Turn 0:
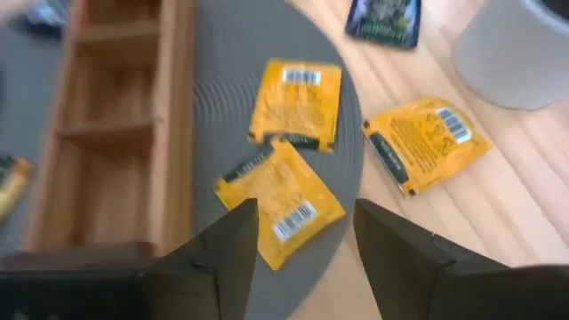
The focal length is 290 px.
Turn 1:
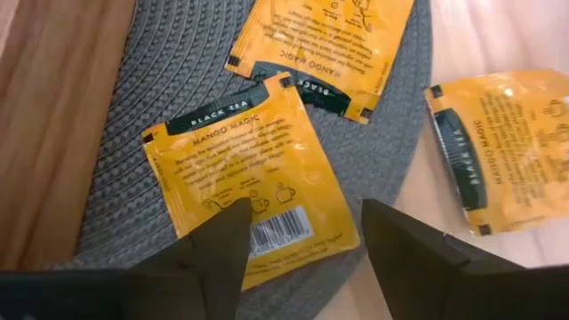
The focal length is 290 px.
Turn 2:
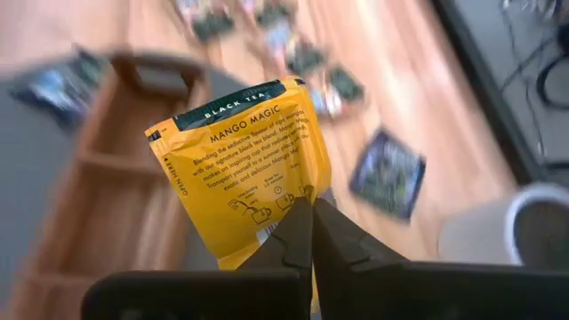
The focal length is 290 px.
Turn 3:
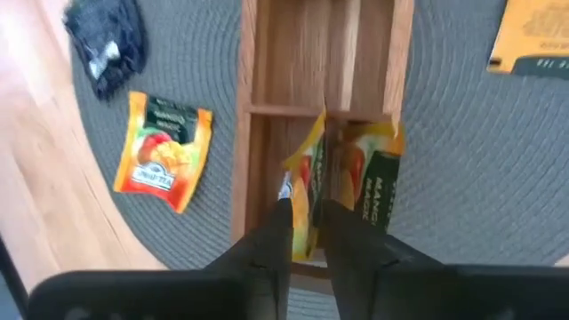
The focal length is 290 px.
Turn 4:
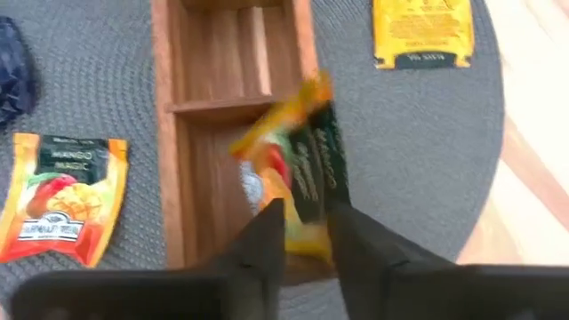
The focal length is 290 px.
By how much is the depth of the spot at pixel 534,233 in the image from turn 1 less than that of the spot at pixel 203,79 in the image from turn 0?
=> 4.9 in.
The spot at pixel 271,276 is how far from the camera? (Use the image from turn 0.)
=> 7.4 in.
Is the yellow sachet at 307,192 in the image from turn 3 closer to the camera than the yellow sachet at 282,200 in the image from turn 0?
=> Yep.
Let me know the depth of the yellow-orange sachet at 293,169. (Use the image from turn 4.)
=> 5.0 in.
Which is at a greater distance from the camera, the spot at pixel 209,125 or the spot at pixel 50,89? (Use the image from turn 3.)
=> The spot at pixel 50,89.
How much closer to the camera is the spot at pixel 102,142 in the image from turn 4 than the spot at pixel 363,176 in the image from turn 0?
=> 1.5 in.
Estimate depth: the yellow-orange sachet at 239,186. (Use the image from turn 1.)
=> 4.4 in.
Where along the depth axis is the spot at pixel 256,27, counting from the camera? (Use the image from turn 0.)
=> 10.4 in.
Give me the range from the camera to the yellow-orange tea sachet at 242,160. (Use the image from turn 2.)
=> 4.0 in.
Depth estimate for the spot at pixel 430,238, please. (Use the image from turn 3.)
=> 7.0 in.
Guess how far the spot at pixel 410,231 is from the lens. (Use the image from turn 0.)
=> 3.0 in.
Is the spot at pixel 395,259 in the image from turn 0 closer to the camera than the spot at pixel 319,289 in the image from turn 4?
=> Yep.
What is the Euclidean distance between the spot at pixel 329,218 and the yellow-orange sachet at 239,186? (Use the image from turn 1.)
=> 1.4 in.
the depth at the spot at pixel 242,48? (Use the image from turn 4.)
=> 7.2 in.
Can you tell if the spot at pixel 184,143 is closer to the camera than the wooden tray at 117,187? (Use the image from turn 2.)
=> Yep.
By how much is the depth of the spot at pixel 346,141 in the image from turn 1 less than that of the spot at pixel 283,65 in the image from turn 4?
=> 2.3 in.
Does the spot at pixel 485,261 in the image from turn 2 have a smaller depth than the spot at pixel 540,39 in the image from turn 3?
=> Nope.
